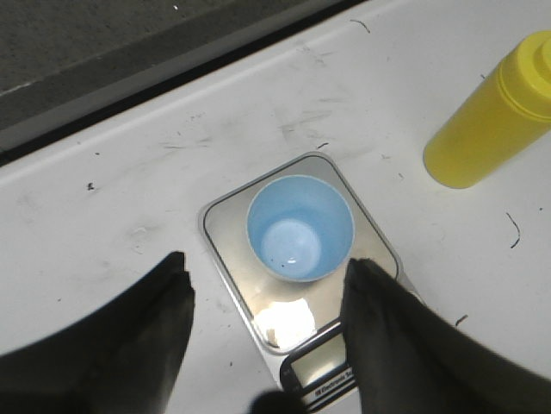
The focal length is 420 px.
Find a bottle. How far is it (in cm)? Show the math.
Pixel: (505, 114)
Edge pixels: (476, 90), (533, 141)
Span in pixels = sqrt((533 - 476)**2 + (141 - 90)**2) = 76 px
Physical span ~ 5.8 cm
Depth = focal length * physical span / span in pixels = 420 * 5.8 / 76 = 32.1 cm
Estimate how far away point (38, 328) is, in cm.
36.9
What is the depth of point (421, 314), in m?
0.087
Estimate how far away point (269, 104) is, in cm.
45.8
